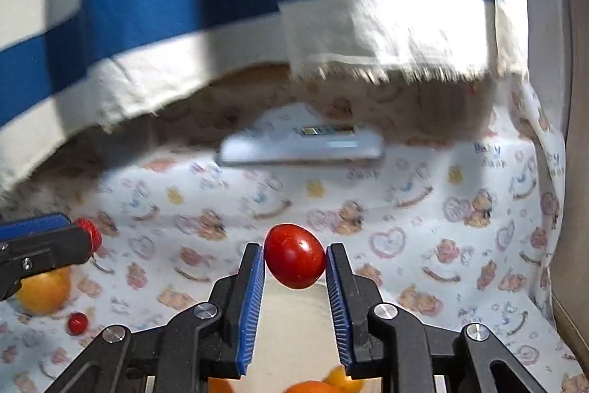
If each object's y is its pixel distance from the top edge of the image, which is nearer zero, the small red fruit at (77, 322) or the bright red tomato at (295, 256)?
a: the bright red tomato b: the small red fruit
a
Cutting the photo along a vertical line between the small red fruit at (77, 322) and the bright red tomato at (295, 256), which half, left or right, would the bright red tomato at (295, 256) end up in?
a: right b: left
a
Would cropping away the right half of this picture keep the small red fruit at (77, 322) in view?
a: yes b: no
a
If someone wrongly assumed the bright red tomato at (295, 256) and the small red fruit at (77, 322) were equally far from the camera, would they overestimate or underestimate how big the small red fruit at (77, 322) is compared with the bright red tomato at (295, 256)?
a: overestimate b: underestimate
b
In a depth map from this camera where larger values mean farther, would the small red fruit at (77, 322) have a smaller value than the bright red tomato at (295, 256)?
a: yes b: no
b
